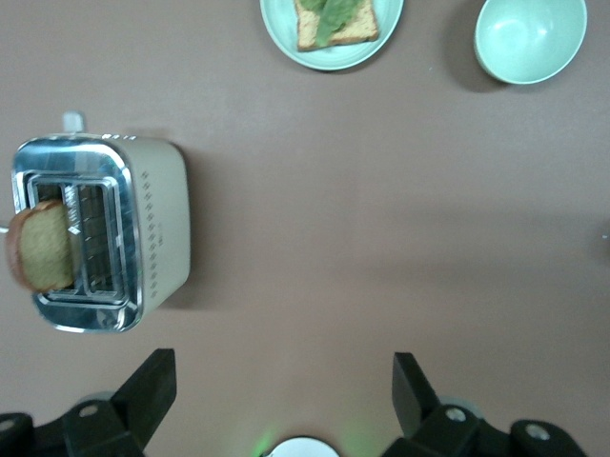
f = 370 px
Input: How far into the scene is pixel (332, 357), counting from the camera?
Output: It's roughly 65.4 cm from the lens.
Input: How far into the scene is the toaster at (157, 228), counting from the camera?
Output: It's roughly 48.9 cm from the lens.
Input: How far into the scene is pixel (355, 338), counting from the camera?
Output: It's roughly 64.2 cm from the lens.
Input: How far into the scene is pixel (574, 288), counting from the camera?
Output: It's roughly 59.4 cm from the lens.
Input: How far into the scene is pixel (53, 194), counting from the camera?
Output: It's roughly 44.5 cm from the lens.
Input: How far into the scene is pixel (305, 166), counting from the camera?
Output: It's roughly 58.4 cm from the lens.
